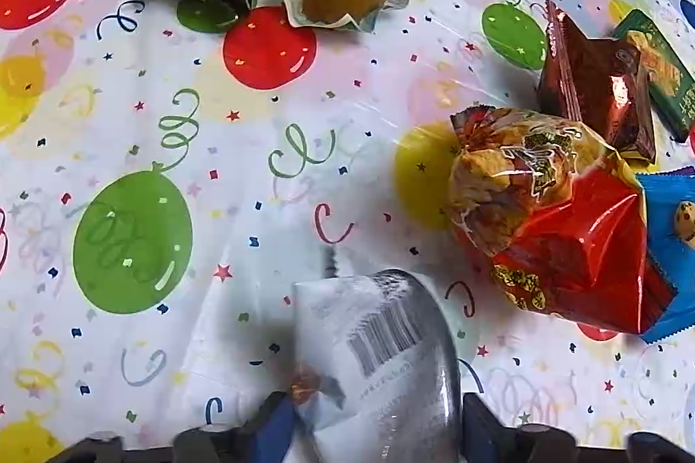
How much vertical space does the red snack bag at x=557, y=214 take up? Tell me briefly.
Its top is 7 cm up.
